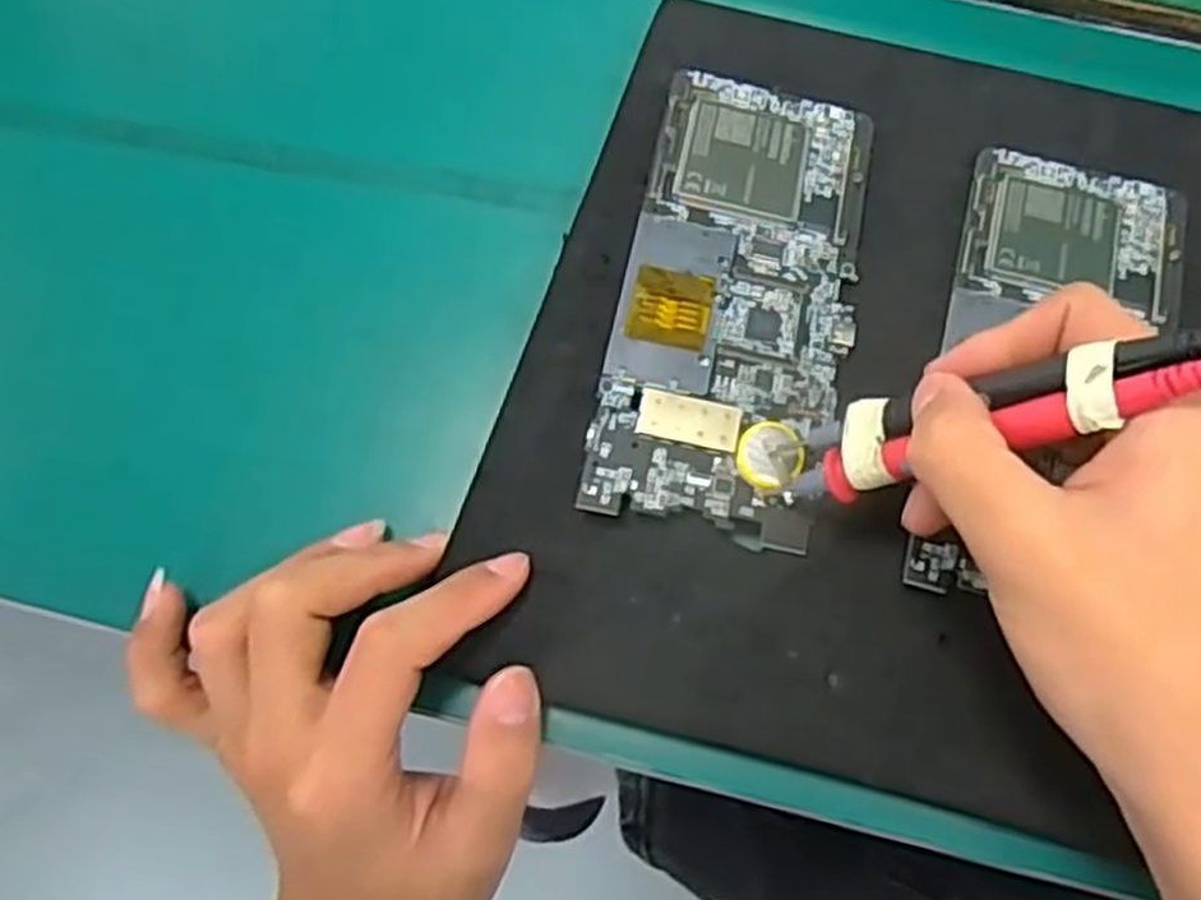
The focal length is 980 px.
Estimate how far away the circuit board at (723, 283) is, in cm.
31.1
